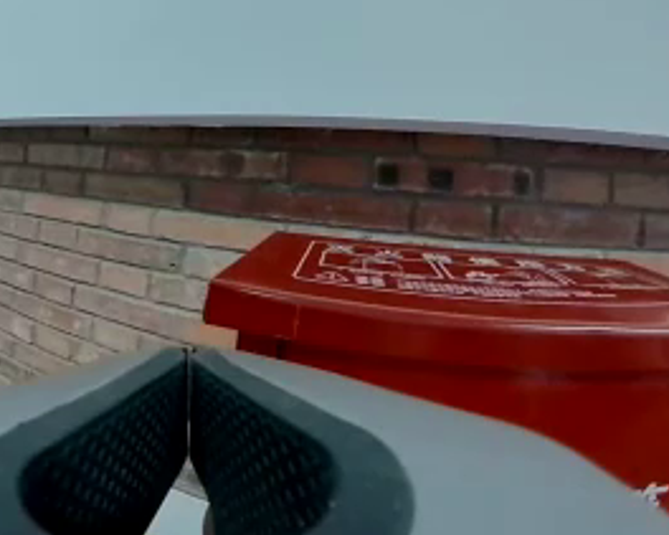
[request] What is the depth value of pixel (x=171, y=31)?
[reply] 419 millimeters
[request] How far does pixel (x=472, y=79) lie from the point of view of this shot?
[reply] 416 millimeters
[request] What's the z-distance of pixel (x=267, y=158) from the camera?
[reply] 596 millimeters
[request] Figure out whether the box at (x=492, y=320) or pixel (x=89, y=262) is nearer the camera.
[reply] the box at (x=492, y=320)
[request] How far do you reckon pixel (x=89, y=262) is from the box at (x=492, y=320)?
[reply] 711 millimeters
